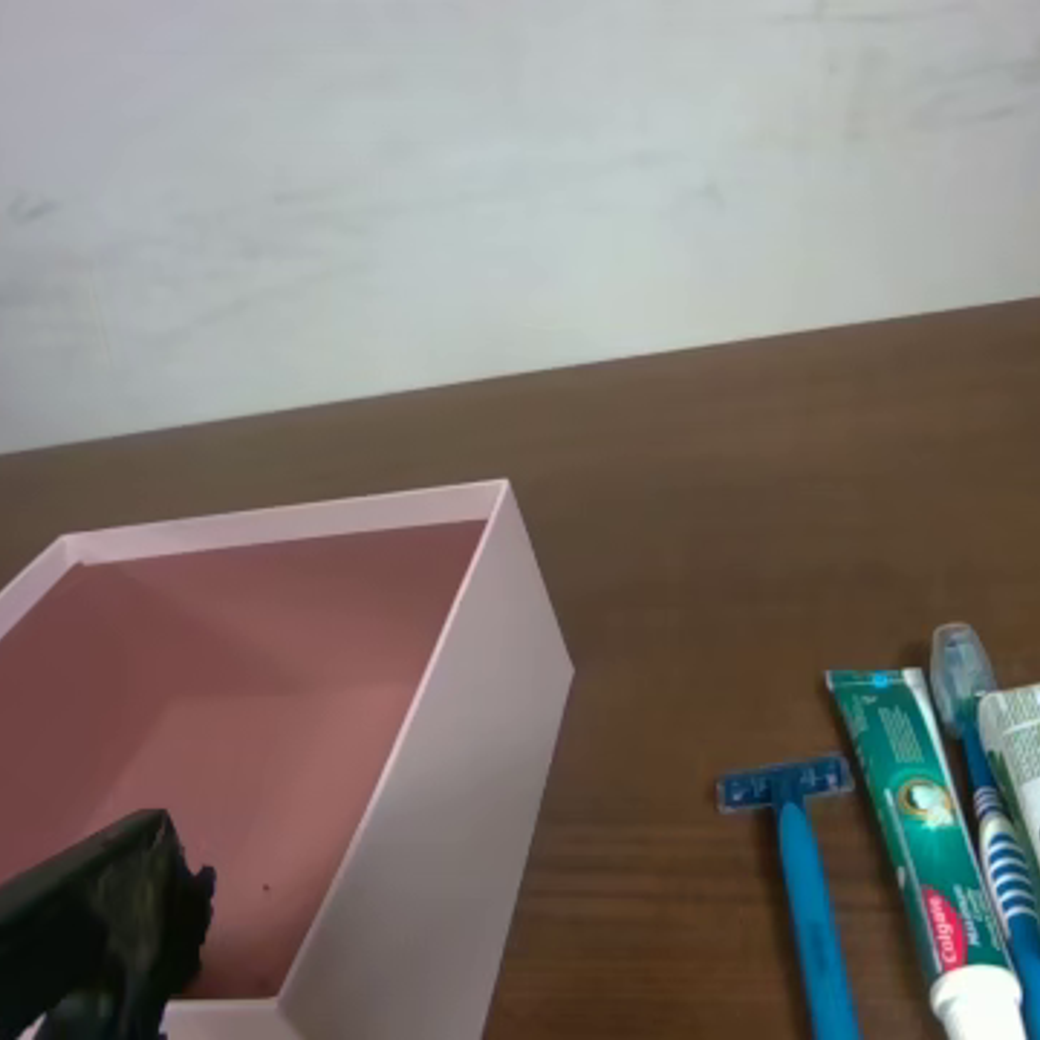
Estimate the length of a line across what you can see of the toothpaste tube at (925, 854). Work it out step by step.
True span ~ 2.2 cm
Edges: (892, 865), (969, 840)
Apparent span = sqrt((969 - 892)**2 + (865 - 840)**2) = 81 px
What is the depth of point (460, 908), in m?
0.254
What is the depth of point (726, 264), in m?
0.594
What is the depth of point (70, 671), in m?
0.365
